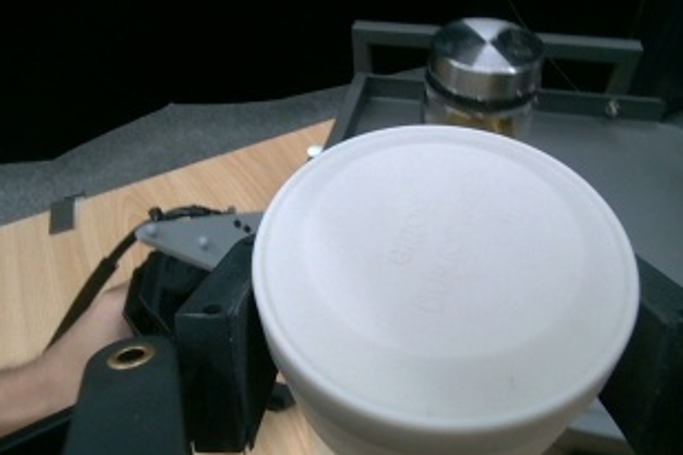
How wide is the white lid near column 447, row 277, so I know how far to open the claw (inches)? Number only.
2.1
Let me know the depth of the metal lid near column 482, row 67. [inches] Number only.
8.9
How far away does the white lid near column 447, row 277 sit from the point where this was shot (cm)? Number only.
6.8
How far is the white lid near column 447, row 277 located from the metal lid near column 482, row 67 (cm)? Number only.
18.3
